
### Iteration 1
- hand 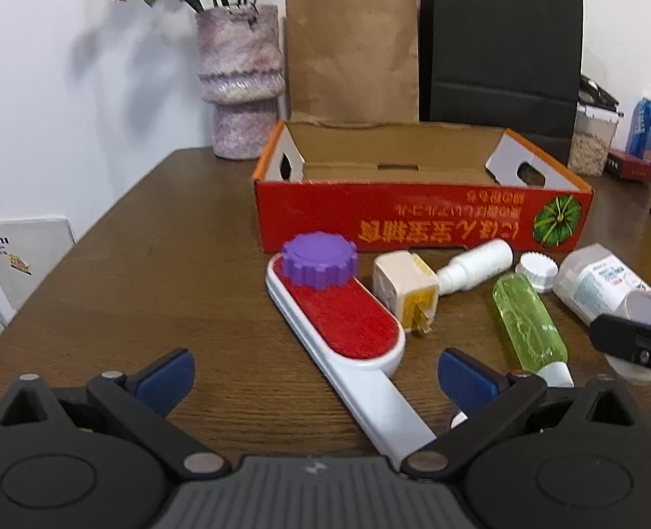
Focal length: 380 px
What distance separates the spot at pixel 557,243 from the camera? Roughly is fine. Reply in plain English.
Estimated at 0.33 meters.

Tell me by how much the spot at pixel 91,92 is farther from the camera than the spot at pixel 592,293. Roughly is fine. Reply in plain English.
My estimate is 0.36 meters.

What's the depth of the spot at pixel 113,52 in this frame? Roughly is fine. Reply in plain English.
Close to 0.55 meters.

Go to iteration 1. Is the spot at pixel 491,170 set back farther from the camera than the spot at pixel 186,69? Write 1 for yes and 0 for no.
0

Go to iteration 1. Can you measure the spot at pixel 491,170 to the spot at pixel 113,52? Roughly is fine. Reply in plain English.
Looks like 0.69 meters.


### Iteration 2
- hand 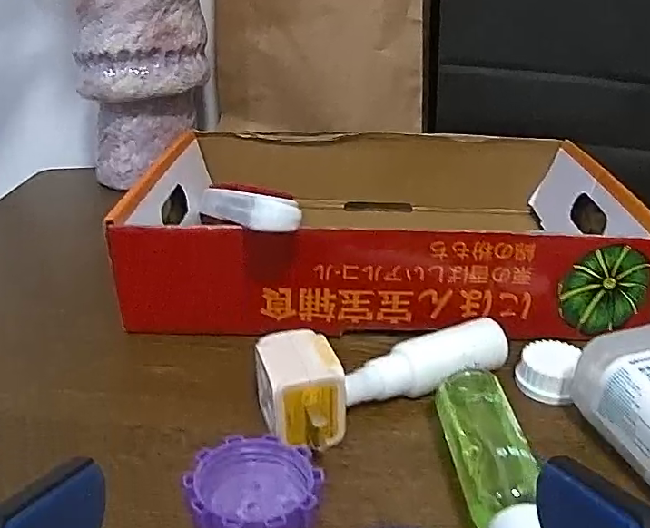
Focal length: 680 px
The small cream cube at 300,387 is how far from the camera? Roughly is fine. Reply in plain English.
Somewhere near 0.28 meters.

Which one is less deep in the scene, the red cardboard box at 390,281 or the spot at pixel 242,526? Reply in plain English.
The closer one is the spot at pixel 242,526.

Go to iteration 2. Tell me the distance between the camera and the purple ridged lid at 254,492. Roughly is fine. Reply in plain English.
It's 0.25 meters away.

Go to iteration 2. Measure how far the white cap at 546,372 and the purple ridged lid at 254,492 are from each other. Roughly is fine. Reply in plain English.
roughly 0.16 meters

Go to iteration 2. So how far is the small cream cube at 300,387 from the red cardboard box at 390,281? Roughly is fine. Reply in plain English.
It's about 0.11 meters.

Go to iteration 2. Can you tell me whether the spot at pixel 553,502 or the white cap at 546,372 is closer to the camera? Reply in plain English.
The spot at pixel 553,502, I think.

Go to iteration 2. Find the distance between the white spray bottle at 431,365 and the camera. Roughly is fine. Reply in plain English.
About 0.33 meters.

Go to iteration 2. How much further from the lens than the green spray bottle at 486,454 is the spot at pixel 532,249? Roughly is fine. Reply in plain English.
The spot at pixel 532,249 sits 0.10 meters further back.

